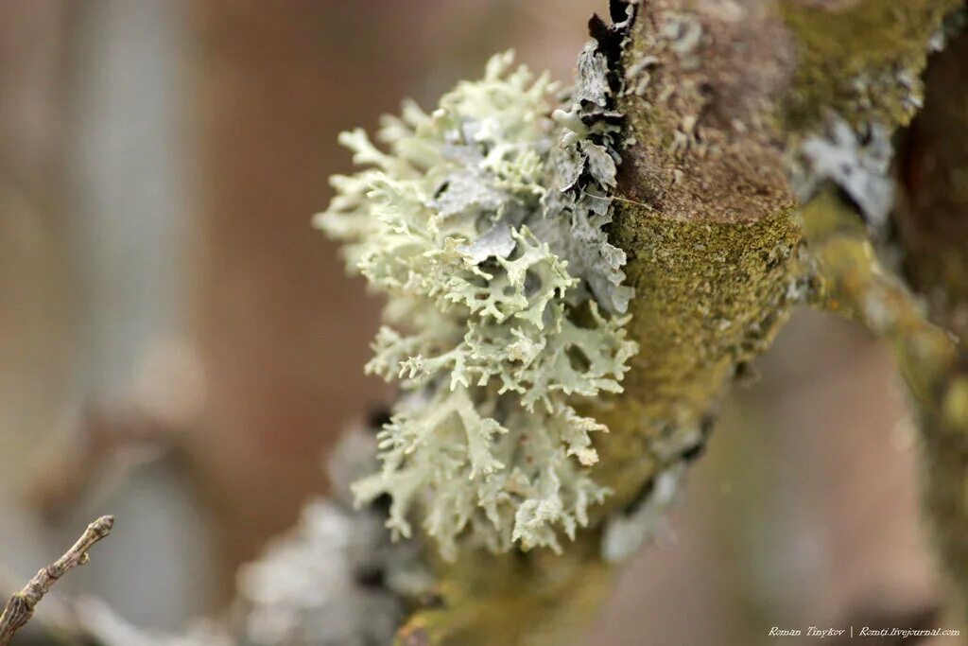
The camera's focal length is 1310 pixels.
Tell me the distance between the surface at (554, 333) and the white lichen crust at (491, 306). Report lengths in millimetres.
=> 10 mm
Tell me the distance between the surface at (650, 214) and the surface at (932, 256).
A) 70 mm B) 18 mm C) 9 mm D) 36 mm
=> A
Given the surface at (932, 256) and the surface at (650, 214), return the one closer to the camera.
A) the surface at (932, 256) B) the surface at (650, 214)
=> B
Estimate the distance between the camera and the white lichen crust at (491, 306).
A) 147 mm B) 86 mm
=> A
